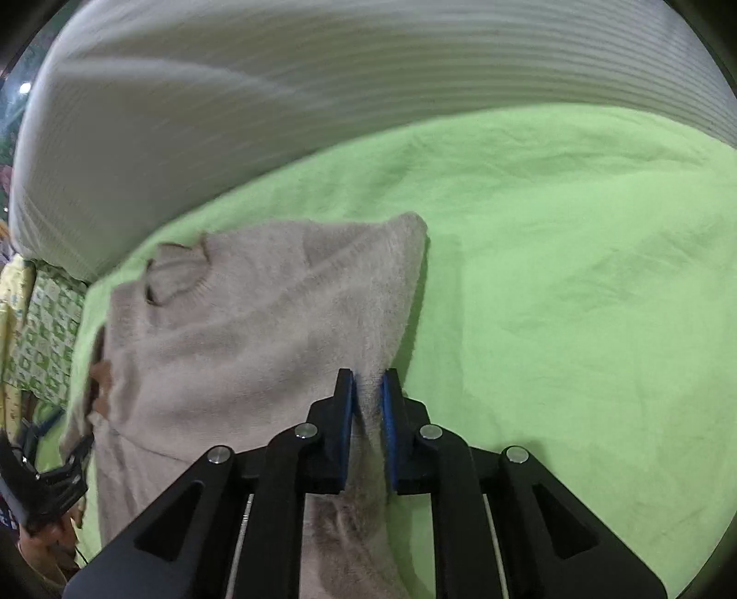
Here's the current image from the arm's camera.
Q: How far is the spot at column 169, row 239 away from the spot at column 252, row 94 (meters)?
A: The distance is about 0.192 meters.
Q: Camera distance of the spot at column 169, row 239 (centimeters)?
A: The camera is 26.5 centimeters from the spot at column 169, row 239.
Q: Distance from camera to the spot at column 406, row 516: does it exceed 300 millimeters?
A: No.
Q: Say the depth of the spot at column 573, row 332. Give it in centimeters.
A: The camera is 12.3 centimeters from the spot at column 573, row 332.
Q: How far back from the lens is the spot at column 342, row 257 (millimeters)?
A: It's 188 millimeters away.
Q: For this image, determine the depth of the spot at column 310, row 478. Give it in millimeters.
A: Somewhere near 67 millimeters.
